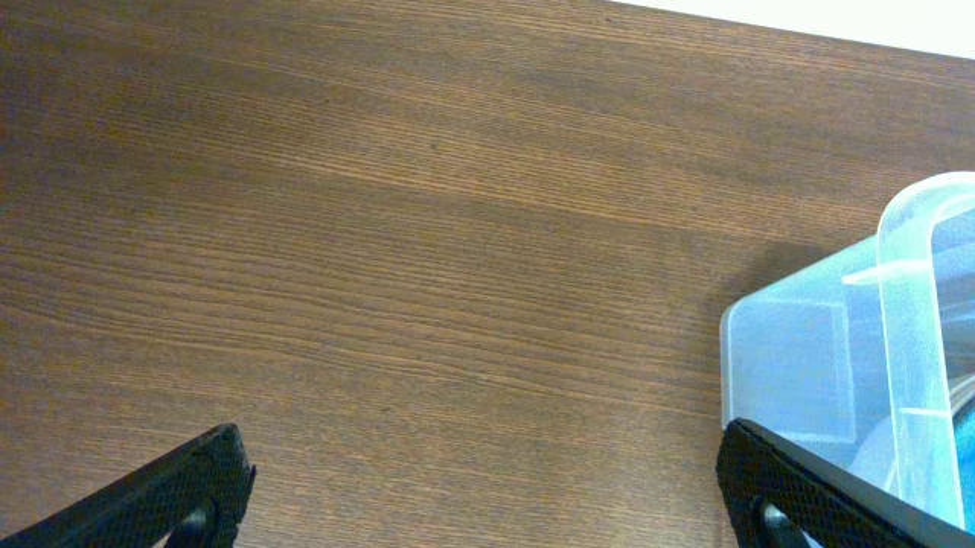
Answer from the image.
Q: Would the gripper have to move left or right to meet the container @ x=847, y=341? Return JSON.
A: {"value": "right"}
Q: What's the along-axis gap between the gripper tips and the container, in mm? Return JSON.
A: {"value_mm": 163}
